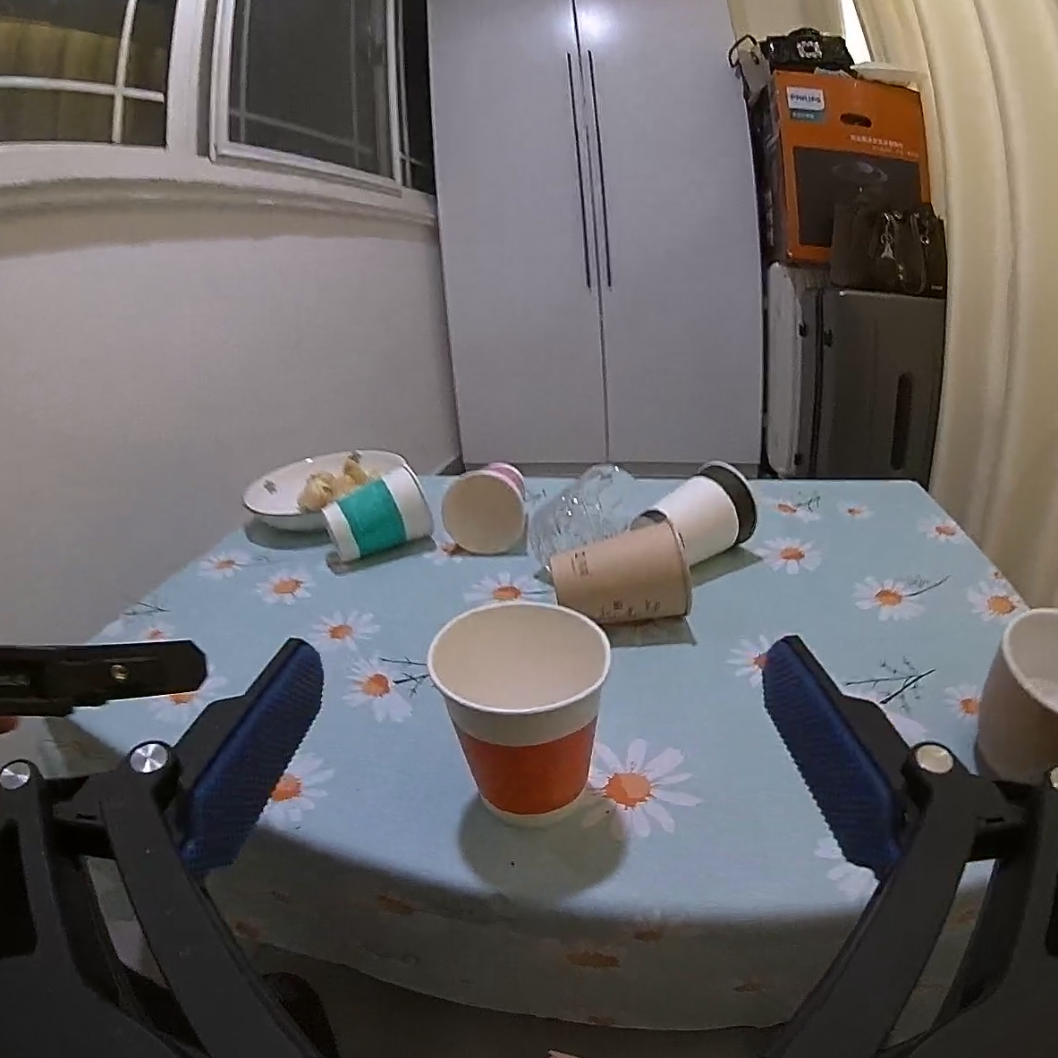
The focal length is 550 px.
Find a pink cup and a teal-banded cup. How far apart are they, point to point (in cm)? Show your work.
Pink cup: at (486, 509), depth ≈ 48.3 cm
Teal-banded cup: at (378, 516), depth ≈ 48.1 cm
Gap across the image ≈ 9.8 cm
Depth gap = 48.3 − 48.1 = 0.2 cm
Straight-line distance = √(gap across the image² + depth gap²) = √(9.8² + 0.2²) = 9.8 cm
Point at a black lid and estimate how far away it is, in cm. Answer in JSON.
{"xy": [732, 494], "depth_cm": 42.7}
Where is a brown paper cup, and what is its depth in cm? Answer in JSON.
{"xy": [622, 580], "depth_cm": 35.0}
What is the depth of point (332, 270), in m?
1.151
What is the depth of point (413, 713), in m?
0.307
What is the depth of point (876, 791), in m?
0.062
